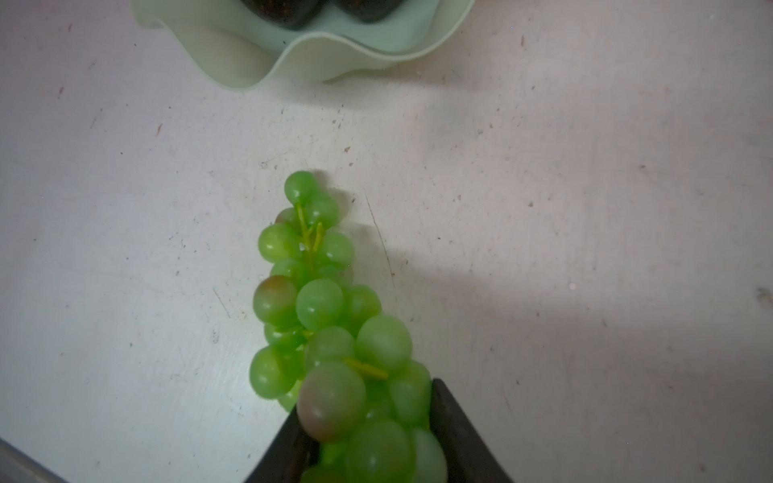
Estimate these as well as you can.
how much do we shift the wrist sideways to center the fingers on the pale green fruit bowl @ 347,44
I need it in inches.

0.3 inches to the left

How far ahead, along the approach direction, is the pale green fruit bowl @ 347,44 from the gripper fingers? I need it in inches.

roughly 2.0 inches

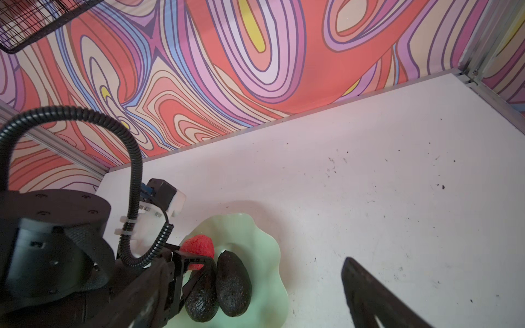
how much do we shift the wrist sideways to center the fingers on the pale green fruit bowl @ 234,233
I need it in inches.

1.3 inches to the left

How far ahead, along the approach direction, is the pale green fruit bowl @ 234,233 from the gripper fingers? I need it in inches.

roughly 8.0 inches

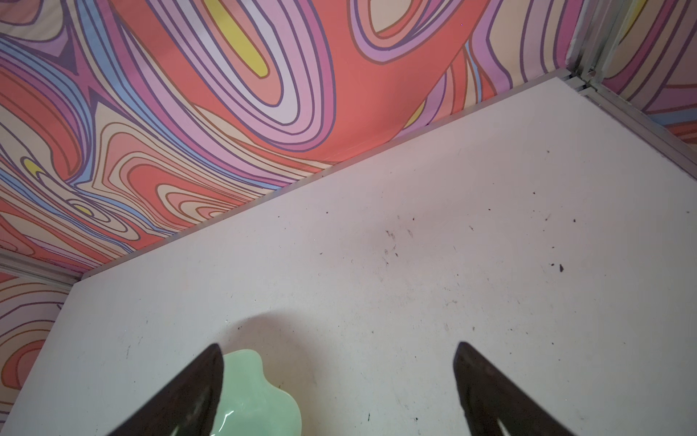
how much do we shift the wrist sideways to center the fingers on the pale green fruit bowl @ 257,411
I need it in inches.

3.5 inches to the left

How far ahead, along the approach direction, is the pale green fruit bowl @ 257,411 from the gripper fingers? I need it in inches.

roughly 3.9 inches

